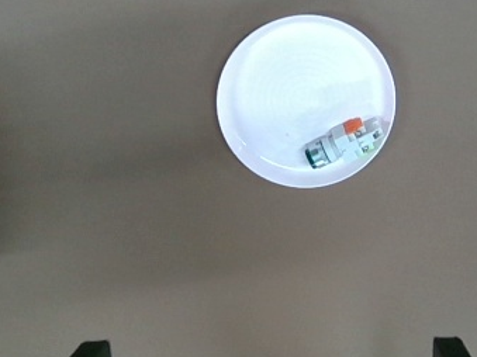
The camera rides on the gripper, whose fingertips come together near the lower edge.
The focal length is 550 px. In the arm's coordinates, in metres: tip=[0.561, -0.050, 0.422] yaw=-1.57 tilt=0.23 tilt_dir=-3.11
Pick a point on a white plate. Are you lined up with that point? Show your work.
White plate: pixel (303, 75)
Going straight down, the gripper lands at: (290, 70)
Error right in the picture ~ 0.013 m
Error up in the picture ~ -0.005 m
Picture right, in the arm's axes = (cos(yaw), sin(yaw)) = (cos(-1.57), sin(-1.57)) = (0.001, -1.000)
Picture up, in the arm's axes = (-sin(yaw), cos(yaw)) = (1.000, 0.001)
Move = error right * picture right + error up * picture up = 0.013 * (0.001, -1.000) + (-0.005) * (1.000, 0.001) = (-0.005, -0.013) m
Goal = tip + move = (0.561, -0.050) + (-0.005, -0.013) = (0.556, -0.063) m
Distance to move = sqrt((-0.005)**2 + (-0.013)**2) = 0.014 m
Lined up (within 0.02 m)? 0.014 < 0.02, so yes
